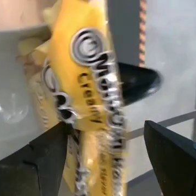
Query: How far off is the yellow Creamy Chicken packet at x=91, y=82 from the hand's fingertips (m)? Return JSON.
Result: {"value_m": 0.041}
